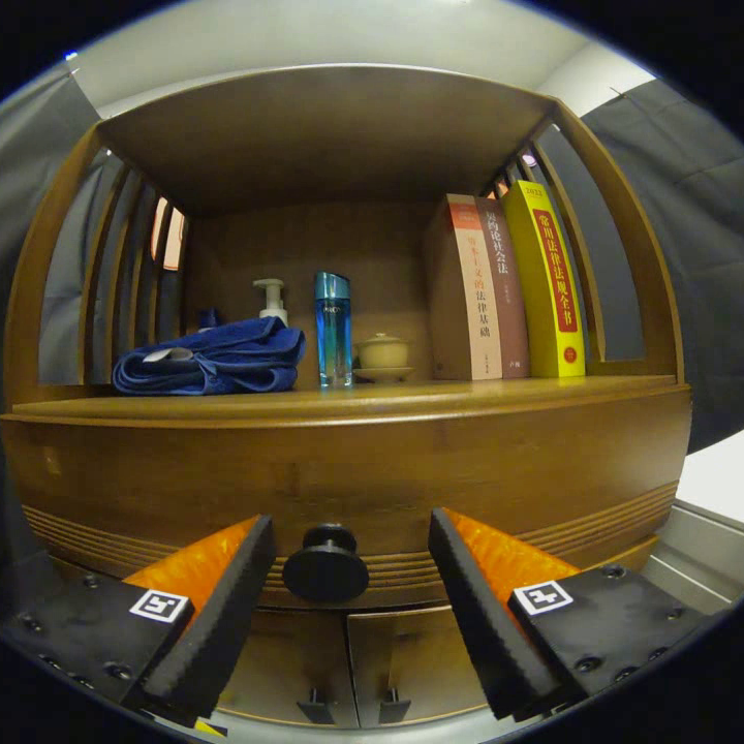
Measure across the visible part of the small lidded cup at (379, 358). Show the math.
Physical size: about 8.2 cm
Edges: (358, 358), (409, 358)
Size in the image = 409 - 358 = 51 px
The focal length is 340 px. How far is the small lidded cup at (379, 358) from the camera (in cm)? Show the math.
Distance from the camera = focal length * physical size / size in the image = 340 * 8.2 / 51 = 54.7 cm
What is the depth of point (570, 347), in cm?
33.4
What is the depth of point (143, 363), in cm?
34.2
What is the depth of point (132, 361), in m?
0.342
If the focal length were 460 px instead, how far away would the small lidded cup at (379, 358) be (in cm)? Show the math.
Distance from the camera = focal length * physical size / size in the image = 460 * 8.2 / 51 = 74.0 cm
